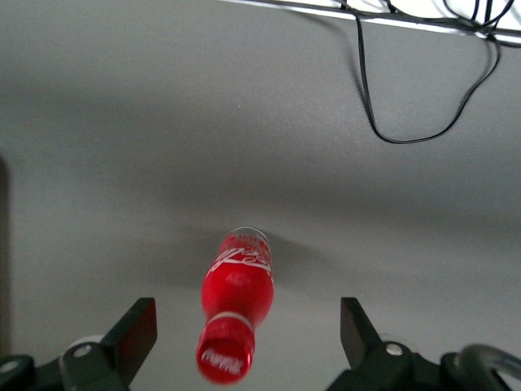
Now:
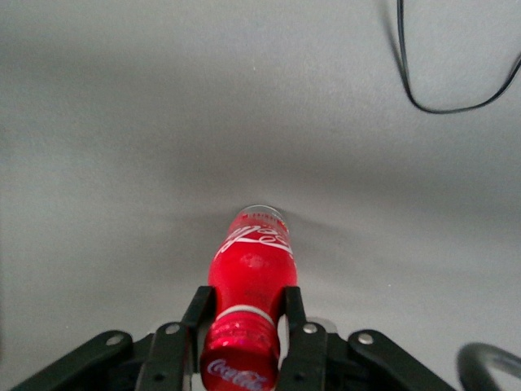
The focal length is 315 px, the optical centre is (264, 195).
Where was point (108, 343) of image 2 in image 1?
on the gripper
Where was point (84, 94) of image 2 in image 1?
[91, 128]
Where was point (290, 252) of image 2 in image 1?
[268, 270]
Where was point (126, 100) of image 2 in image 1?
[128, 134]
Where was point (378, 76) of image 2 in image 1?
[347, 112]
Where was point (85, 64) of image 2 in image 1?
[92, 103]
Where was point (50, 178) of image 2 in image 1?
[60, 202]
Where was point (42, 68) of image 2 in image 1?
[55, 106]
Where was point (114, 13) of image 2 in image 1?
[118, 60]
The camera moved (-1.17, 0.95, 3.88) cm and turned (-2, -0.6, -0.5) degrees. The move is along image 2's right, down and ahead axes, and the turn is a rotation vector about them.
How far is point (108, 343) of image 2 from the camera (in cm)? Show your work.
Match in image 1: it moves with the camera, so can't triangulate
Depth by eye ≈ 10.3 cm
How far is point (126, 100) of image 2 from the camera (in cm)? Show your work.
Match in image 1: (128, 134)
Lens distortion: small
With the camera's turn undone = (128, 134) rotated by (2, 0.6, 0.5) degrees = (131, 122)
Disparity in y = 122 - 100 = 22 px
Pixels from centre = 122 - 195 = -73 px
Depth = (focal length * move down - pixels from centre * move ahead) / disparity = (315 * 0.95 - (-73) * 3.88) / 22 = (299.25 - (-283.24)) / 22 = 582.49 / 22 = 26.5 cm
